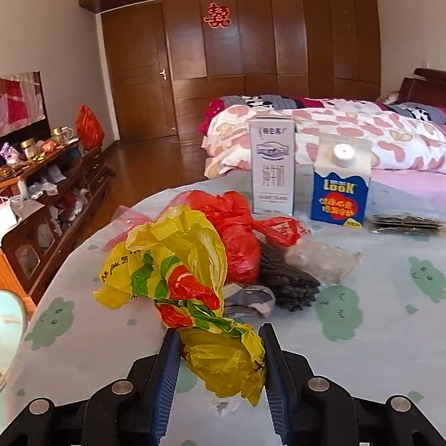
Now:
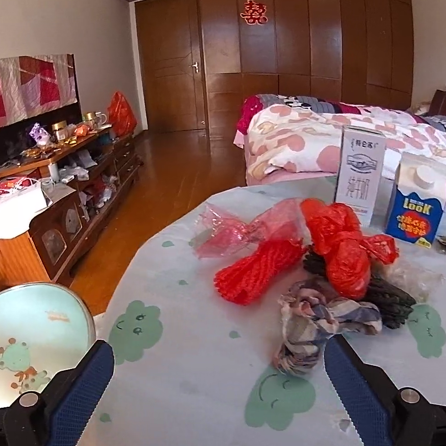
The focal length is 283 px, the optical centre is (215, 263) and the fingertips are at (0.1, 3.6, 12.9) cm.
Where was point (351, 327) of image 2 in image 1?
[240, 310]
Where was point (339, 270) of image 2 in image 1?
[224, 255]
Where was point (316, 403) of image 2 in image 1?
[197, 384]
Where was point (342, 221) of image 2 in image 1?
[229, 208]
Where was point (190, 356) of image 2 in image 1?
[91, 341]
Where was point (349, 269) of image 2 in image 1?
[233, 254]
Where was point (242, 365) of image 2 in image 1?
[134, 348]
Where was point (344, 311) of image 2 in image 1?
[227, 294]
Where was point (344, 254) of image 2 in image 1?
[228, 240]
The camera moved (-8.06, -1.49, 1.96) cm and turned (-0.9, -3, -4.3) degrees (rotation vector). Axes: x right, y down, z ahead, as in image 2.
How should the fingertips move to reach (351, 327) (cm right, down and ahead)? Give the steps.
In image 1: (240, 310)
Lens distortion: too large to triangulate
Estimated depth ≈ 20.1 cm
Right of the camera ≈ 10.8 cm
Down from the camera ≈ 5.0 cm
Offset = (right, down, depth) - fingertips = (10.8, 5.0, 20.1) - (0.1, 3.6, 12.9) = (10.7, 1.4, 7.2) cm
Between the fingers? no
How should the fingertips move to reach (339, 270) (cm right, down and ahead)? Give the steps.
In image 1: (224, 255)
Lens distortion: too large to triangulate
Estimated depth ≈ 21.2 cm
Right of the camera ≈ 10.0 cm
Down from the camera ≈ 0.5 cm
Offset = (right, down, depth) - fingertips = (10.0, 0.5, 21.2) - (0.1, 3.6, 12.9) = (9.9, -3.1, 8.3) cm
Between the fingers? no
